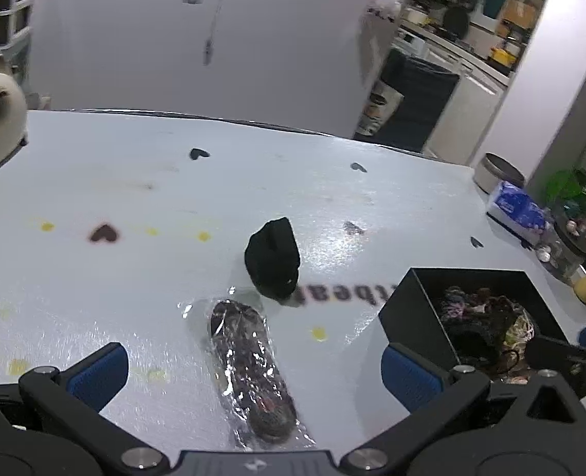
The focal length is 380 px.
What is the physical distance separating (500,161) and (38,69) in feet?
4.155

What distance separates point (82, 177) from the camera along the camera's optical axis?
391 millimetres

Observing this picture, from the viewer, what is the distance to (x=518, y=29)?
178.7 cm

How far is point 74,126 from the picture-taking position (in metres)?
0.463

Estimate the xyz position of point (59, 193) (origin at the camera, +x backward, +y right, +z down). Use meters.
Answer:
(-0.361, -0.252, -0.052)

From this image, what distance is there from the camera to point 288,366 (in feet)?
0.989

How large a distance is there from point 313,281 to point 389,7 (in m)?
1.036

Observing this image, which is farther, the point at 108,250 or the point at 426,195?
the point at 426,195

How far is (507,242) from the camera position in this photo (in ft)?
1.976

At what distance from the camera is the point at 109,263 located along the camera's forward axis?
1.039 feet

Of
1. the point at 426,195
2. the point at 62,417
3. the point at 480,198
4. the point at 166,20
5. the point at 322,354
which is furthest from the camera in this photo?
the point at 166,20

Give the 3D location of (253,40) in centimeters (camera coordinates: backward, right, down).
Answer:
(-105.5, -10.7, -60.3)

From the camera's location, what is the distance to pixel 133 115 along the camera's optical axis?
0.528m

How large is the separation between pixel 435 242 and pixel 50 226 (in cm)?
47.8

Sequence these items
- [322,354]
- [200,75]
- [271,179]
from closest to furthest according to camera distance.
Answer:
[322,354]
[271,179]
[200,75]

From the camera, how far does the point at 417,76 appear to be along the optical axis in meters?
1.322

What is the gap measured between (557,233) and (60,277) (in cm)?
73.0

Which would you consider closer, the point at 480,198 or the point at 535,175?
the point at 480,198

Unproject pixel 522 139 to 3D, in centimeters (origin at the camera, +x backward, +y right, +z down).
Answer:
(-174.1, 123.6, -53.6)

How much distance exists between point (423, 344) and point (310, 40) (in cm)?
106.1

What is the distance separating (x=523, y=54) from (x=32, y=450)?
2.438 metres

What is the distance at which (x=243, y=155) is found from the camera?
52.5 centimetres

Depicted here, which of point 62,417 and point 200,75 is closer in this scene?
point 62,417
